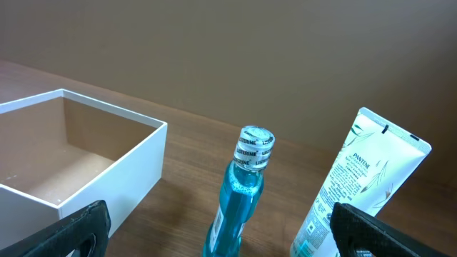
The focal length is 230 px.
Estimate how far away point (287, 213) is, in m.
0.373
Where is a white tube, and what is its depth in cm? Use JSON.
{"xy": [357, 186], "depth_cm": 20.6}
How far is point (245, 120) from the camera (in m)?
0.626
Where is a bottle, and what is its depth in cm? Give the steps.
Pixel: (245, 193)
Endpoints: (220, 188), (259, 200)
Size in pixels = √((259 − 220)² + (200 − 188)²) = 41 px
Physical size ≈ 3.6 cm
Depth = focal length × physical size / size in pixels = 230 × 3.6 / 41 = 20.2 cm
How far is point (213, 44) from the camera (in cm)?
55.8
